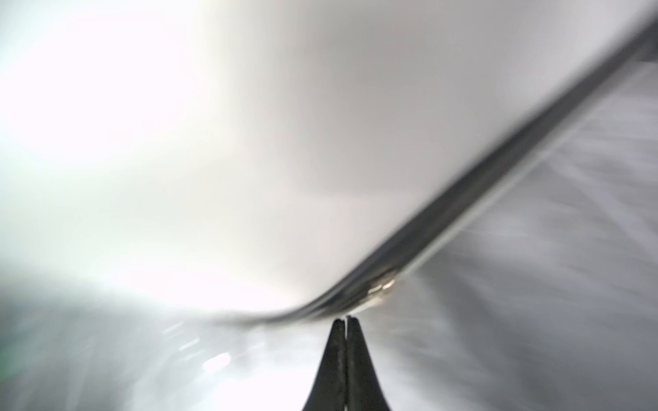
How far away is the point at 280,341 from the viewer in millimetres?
192

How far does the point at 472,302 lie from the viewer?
168 millimetres

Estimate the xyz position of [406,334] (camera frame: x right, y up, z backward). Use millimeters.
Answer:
(47, -94, -170)

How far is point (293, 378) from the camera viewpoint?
0.18 meters

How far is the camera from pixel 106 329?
243mm

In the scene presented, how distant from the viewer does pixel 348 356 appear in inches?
3.01

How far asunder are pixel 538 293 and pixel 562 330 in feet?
0.07

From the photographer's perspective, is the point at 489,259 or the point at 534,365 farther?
the point at 489,259

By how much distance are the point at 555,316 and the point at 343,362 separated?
0.536 ft

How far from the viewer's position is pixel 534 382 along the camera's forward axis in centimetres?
14.2

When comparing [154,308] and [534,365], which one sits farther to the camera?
[154,308]

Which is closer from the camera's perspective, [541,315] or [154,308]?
[541,315]

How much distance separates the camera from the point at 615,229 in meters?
0.16

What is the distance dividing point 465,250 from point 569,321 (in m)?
0.07

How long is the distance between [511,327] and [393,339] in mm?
80

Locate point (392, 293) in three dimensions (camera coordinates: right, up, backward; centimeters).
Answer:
(4.0, -7.2, -18.4)

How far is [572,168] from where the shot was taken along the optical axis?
0.19 meters
